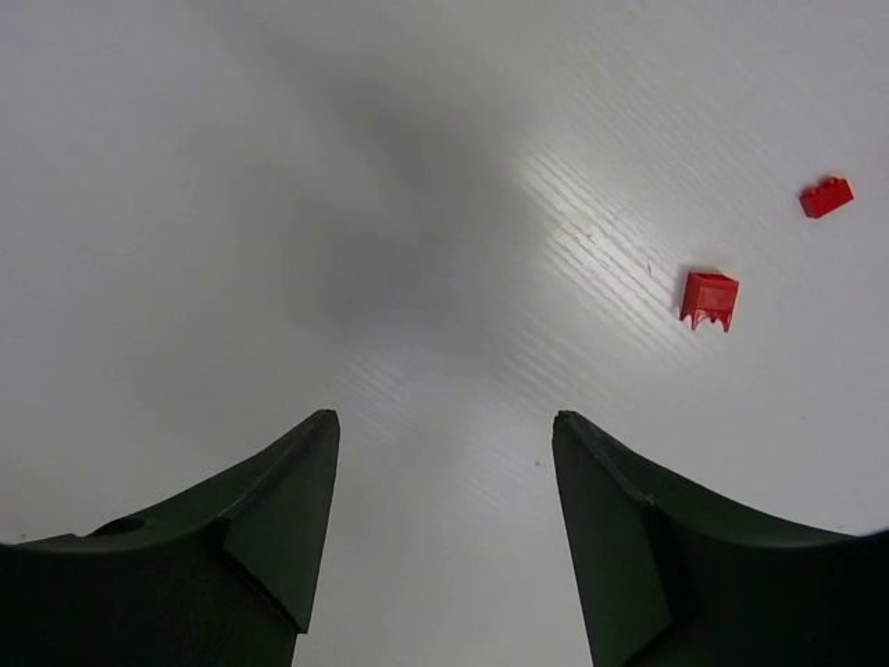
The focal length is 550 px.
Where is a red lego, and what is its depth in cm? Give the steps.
Position in the image: (711, 292)
Edge pixels: (685, 297), (732, 306)
Span in the image = sqrt((732 - 685)^2 + (306 - 297)^2) = 48 px
True span ≈ 1.9 cm
Depth = focal length * true span / span in the image = 550 * 1.9 / 48 = 21.8 cm
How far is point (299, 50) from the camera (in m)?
0.221
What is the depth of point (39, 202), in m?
0.244
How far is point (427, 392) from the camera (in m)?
0.264
